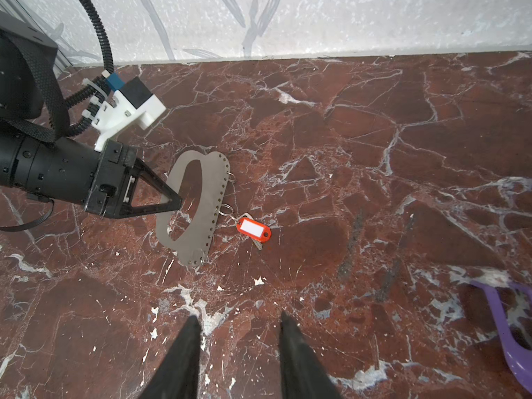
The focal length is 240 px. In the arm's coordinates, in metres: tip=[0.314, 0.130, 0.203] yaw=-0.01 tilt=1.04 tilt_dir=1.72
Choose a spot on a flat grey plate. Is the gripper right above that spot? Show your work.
Flat grey plate: pixel (204, 198)
Where the gripper would land: (281, 338)
Offset right in the image ≈ -0.098 m
Offset up in the image ≈ 0.174 m
Image right, in the arm's axes = (cos(yaw), sin(yaw)) = (cos(-0.01), sin(-0.01)) = (1.000, -0.010)
Image up, in the arm's axes = (-sin(yaw), cos(yaw)) = (0.010, 1.000)
Move = offset right · image right + offset up · image up = -0.098 · (1.000, -0.010) + 0.174 · (0.010, 1.000) = (-0.096, 0.175) m
Goal = tip + move = (0.314, 0.130) + (-0.096, 0.175) = (0.218, 0.305) m
Distance to move = √((-0.096)² + 0.175²) = 0.200 m
Lined up (within 0.02 m)? 0.200 ≥ 0.02, so no
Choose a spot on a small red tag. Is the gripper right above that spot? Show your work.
Small red tag: pixel (252, 228)
Where the gripper would land: (281, 338)
Offset right in the image ≈ -0.025 m
Offset up in the image ≈ 0.119 m
Image right, in the arm's axes = (cos(yaw), sin(yaw)) = (cos(-0.01), sin(-0.01)) = (1.000, -0.010)
Image up, in the arm's axes = (-sin(yaw), cos(yaw)) = (0.010, 1.000)
Move = offset right · image right + offset up · image up = -0.025 · (1.000, -0.010) + 0.119 · (0.010, 1.000) = (-0.024, 0.119) m
Goal = tip + move = (0.314, 0.130) + (-0.024, 0.119) = (0.290, 0.249) m
Distance to move = √((-0.024)² + 0.119²) = 0.121 m
Lined up (within 0.02 m)? 0.121 ≥ 0.02, so no
